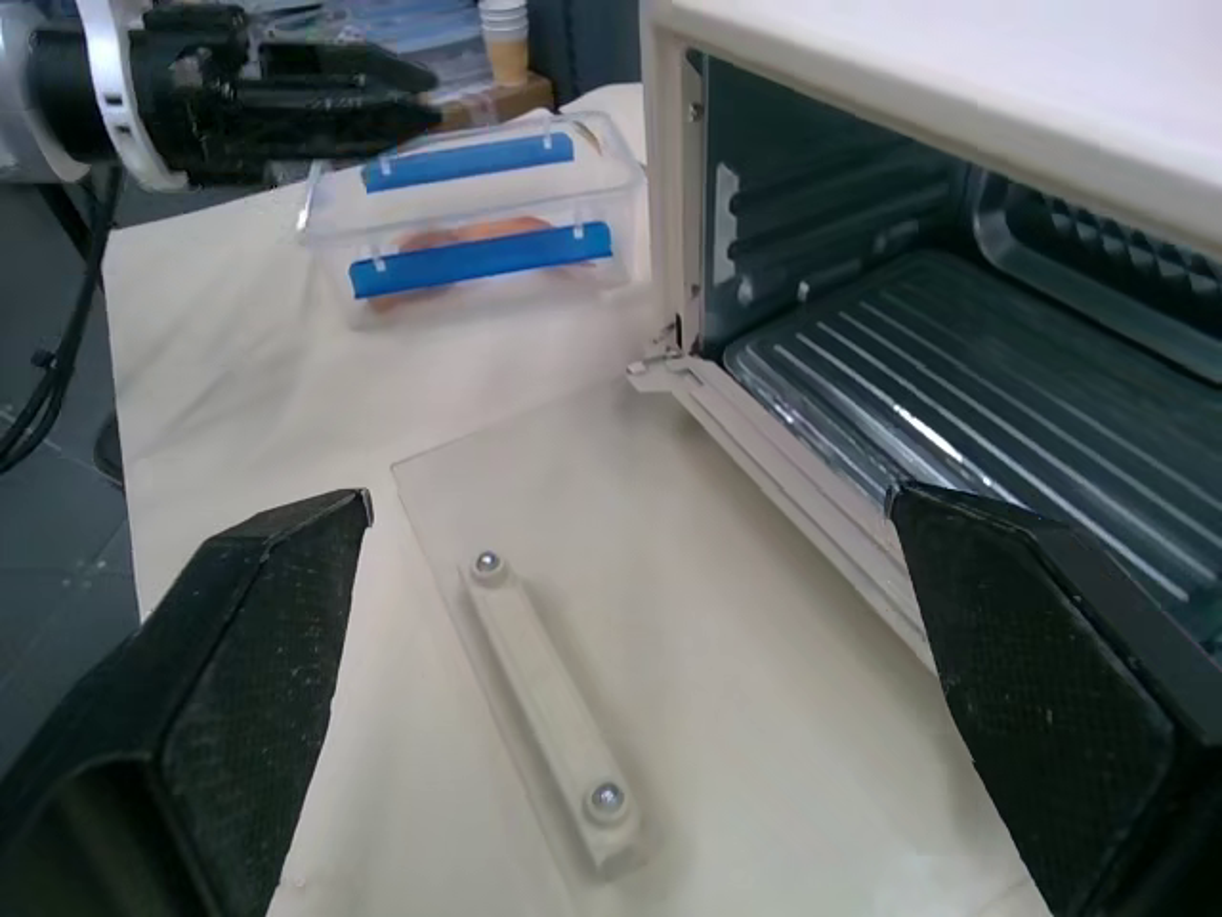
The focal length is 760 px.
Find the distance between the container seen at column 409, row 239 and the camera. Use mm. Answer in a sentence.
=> Along the camera's viewing axis, the container seen at column 409, row 239 is 413 mm out.
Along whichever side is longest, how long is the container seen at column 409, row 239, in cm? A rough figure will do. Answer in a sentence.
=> The overall length of the container seen at column 409, row 239 works out to 18 cm.
